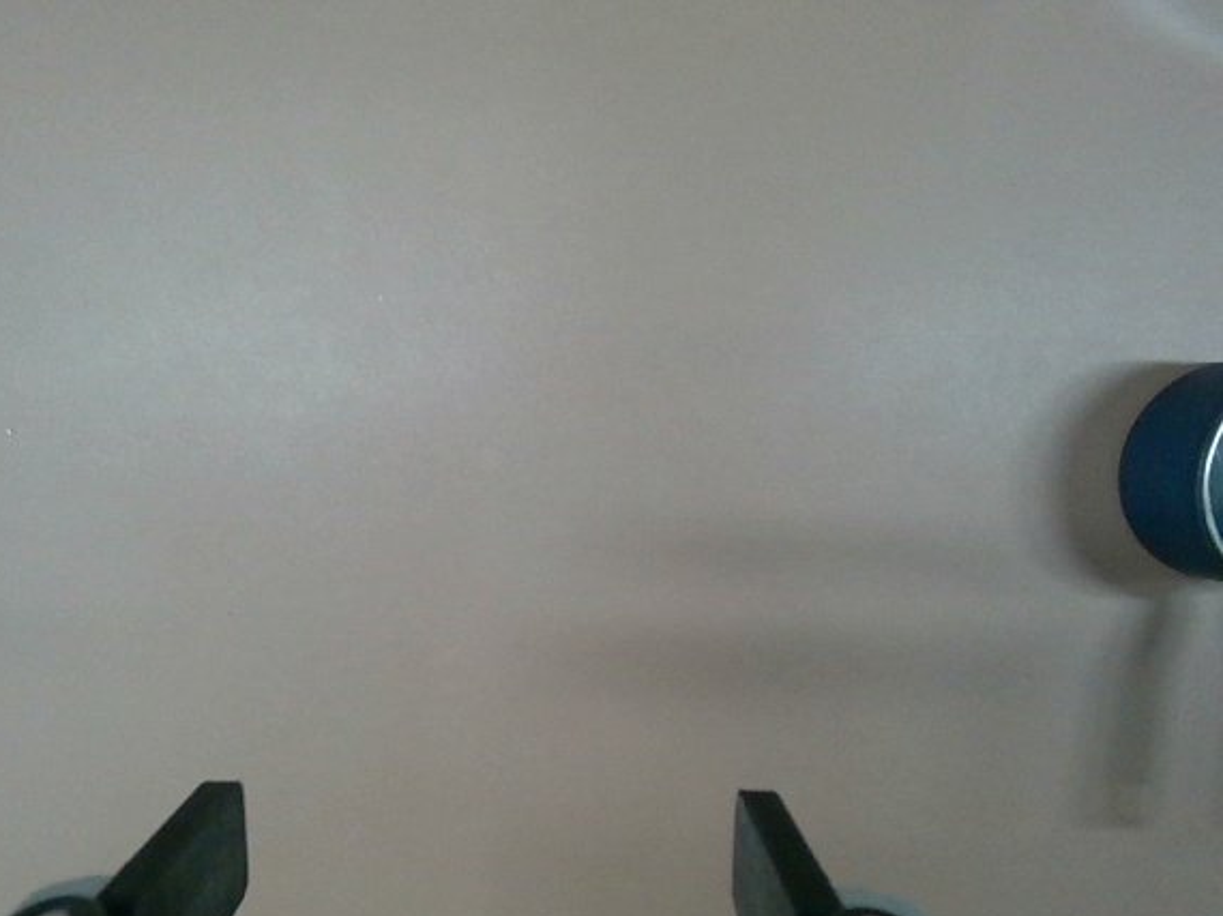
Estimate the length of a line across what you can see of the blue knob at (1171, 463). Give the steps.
Physical size ≈ 13.3 cm
Opposite edges: (1171, 382), (1171, 567)
Size in pixels = 567 − 382 = 185 px
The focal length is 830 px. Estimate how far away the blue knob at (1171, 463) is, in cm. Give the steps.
Depth = focal length × physical size ÷ size in pixels = 830 × 13.3 ÷ 185 = 59.7 cm
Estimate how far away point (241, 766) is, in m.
0.63
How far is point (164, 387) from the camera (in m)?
0.60
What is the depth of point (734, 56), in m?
0.58
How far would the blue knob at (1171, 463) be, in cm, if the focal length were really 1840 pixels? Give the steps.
Depth = focal length × physical size ÷ size in pixels = 1840 × 13.3 ÷ 185 = 132.3 cm
